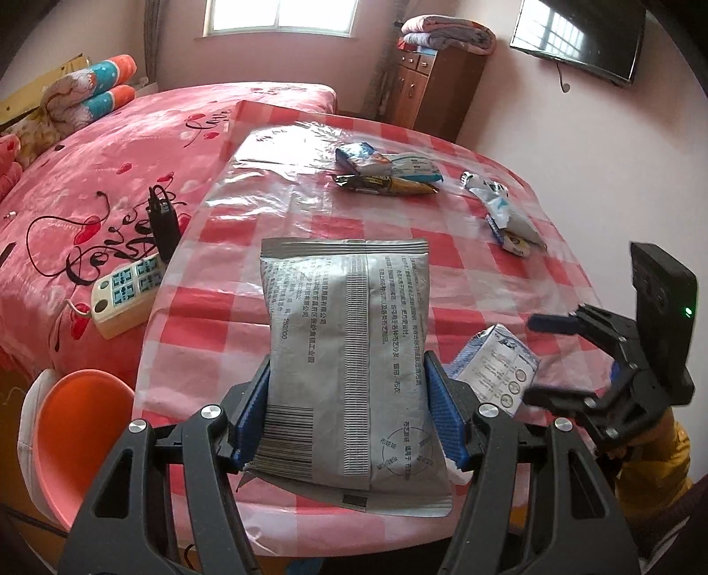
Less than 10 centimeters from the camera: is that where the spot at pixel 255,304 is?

No

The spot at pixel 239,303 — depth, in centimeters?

It's 20.6 centimeters away.

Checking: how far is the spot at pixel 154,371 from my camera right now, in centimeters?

Somewhere near 15.6 centimeters.

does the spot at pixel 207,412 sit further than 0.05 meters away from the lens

Yes

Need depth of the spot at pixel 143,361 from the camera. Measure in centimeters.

The spot at pixel 143,361 sits about 15.8 centimeters away.

